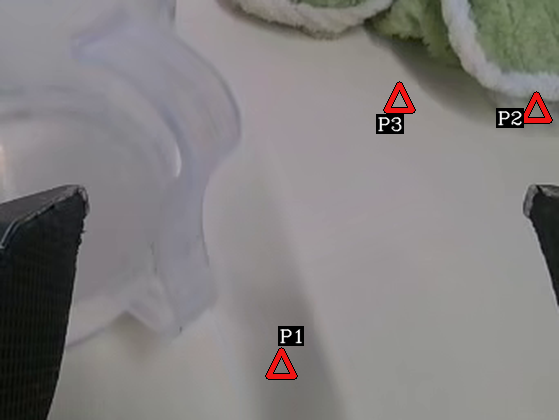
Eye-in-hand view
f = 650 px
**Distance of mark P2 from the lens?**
About 25 centimetres.

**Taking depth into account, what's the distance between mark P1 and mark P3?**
Close to 12 centimetres.

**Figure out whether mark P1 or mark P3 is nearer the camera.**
I'd say mark P1.

